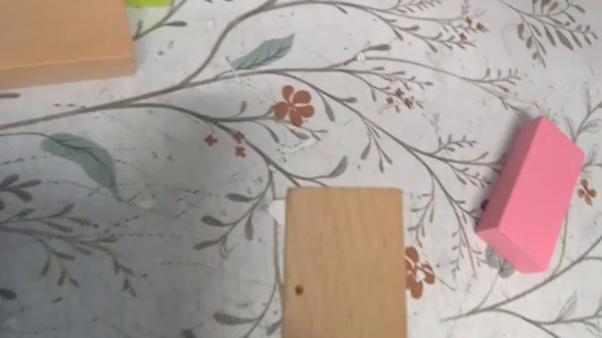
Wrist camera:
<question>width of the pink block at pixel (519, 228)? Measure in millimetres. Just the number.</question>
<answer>33</answer>
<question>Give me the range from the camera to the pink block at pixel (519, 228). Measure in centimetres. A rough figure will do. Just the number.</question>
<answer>20</answer>
